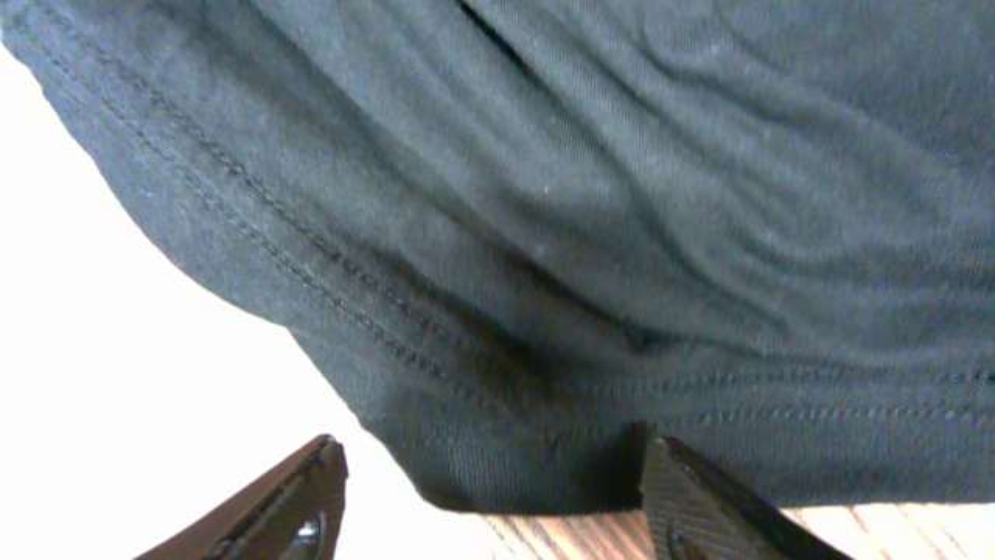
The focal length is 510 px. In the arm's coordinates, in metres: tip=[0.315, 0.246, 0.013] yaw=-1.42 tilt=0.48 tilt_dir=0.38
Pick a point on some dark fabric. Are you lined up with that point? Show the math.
Dark fabric: at (599, 220)
Spot straight below the gripper: (500, 441)
Error right in the picture ≈ 0.021 m
Error up in the picture ≈ 0.047 m
Picture right, in the arm's axes = (cos(yaw), sin(yaw)) = (cos(-1.42), sin(-1.42)) = (0.150, -0.989)
Picture up, in the arm's axes = (-sin(yaw), cos(yaw)) = (0.989, 0.150)
Move = error right × picture right + error up × picture up = 0.021 × (0.150, -0.989) + 0.047 × (0.989, 0.150) = (0.050, -0.014) m
Target = tip + move = (0.315, 0.246) + (0.050, -0.014) = (0.365, 0.232) m
Length of the move = √(0.050² + (-0.014)²) = 0.052 m
Lined up (within 0.02 m)? 0.052 ≥ 0.02, so no
